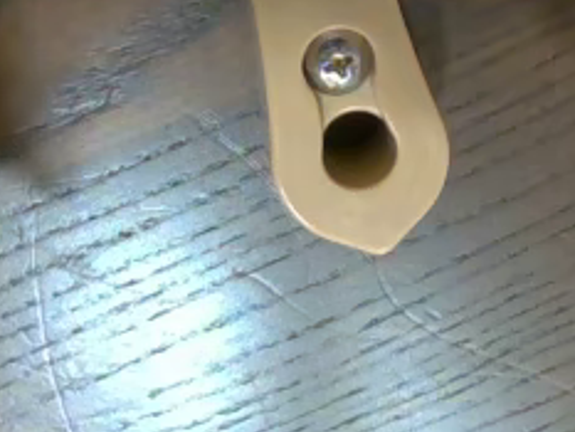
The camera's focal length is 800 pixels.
Operator: camera to the point at column 188, row 146 distance pls
[cm]
Robot: approx. 12.4 cm
Operator: Which one is deeper in the image, the point at column 257, row 262 or the point at column 364, row 104?
Robot: the point at column 257, row 262
Operator: how far away is the point at column 479, row 193 from the camera in this shot
[cm]
Robot: approx. 13.0 cm
Operator: How far into the scene is the point at column 1, row 351, counting from the camera? [cm]
Robot: approx. 13.9 cm
Operator: At what distance from the camera does the point at column 77, row 324 appear? [cm]
Robot: approx. 13.7 cm
Operator: Camera-to-point at column 499, row 233 range? [cm]
Robot: approx. 13.4 cm
Operator: Distance of the point at column 188, row 146 relative to the point at column 77, row 324? [cm]
Robot: approx. 3.7 cm
